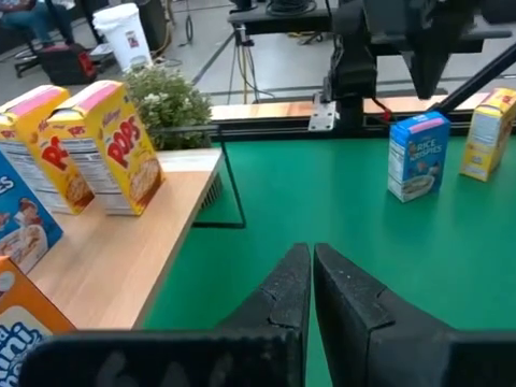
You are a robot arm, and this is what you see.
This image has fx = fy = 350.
(1) how long the blue cereal box located at (420, 133) in real life
Roughly is fine.
Solution: About 126 mm.
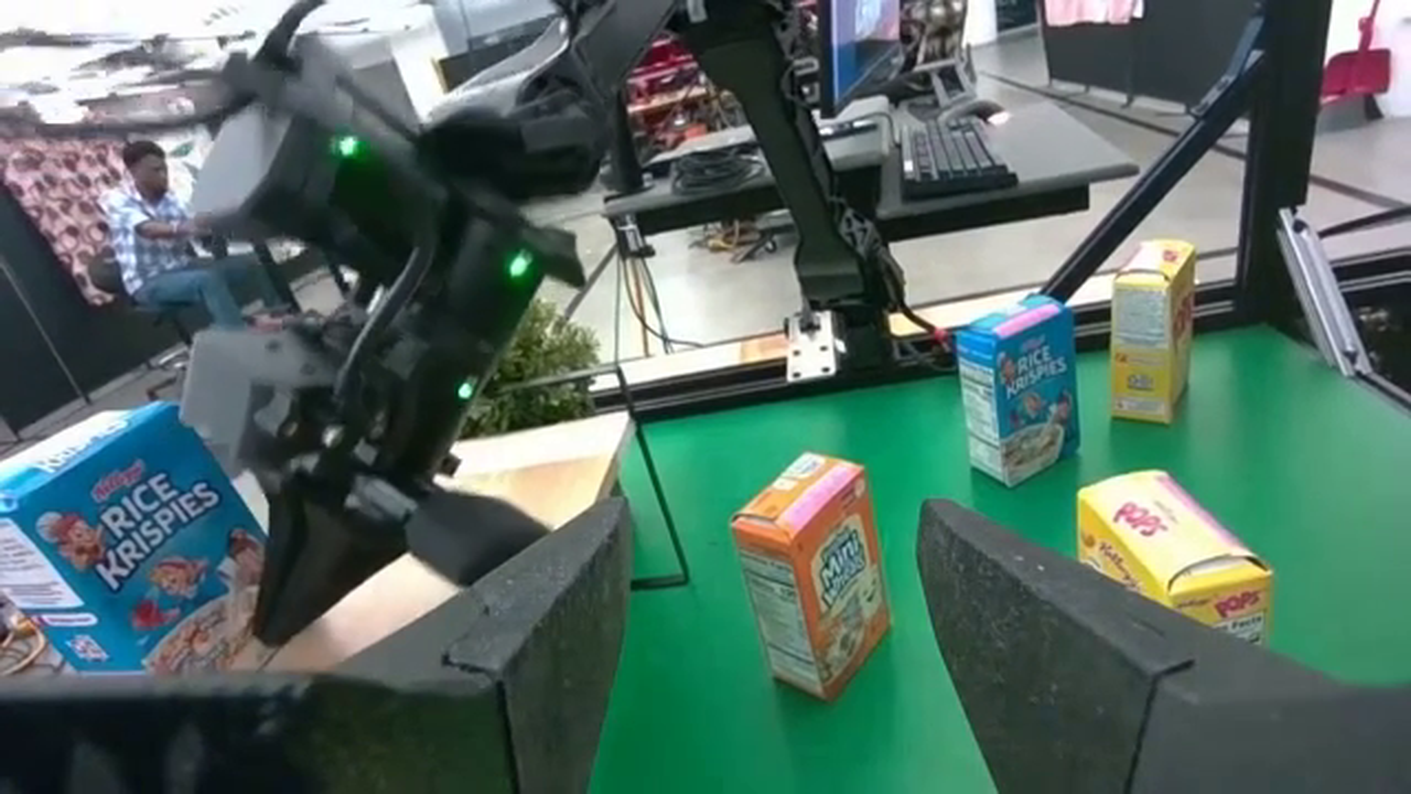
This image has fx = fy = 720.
(2) how long the blue box located at (1017, 353) in real life
Roughly is fine.
Solution: About 130 mm.
